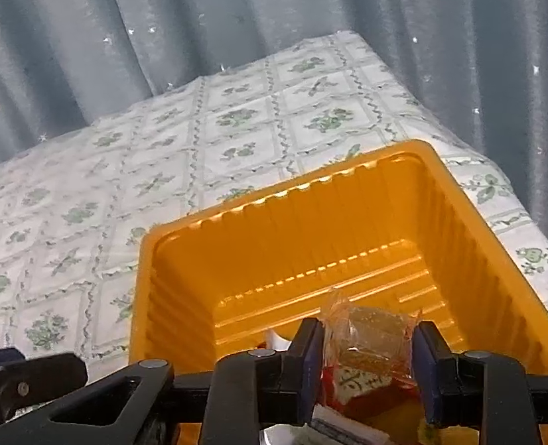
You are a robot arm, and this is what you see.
I'd like the distance from the camera to point x=412, y=226. Tell me briefly.
=> Looking through the camera, point x=412, y=226 is about 34 cm away.
Now determine: point x=278, y=269 or point x=69, y=176, which is farther from the camera? Tell me briefly.
=> In this photo, of point x=278, y=269 and point x=69, y=176, the more distant one is point x=69, y=176.
quick q: point x=139, y=212 farther from cam than point x=487, y=134?
=> No
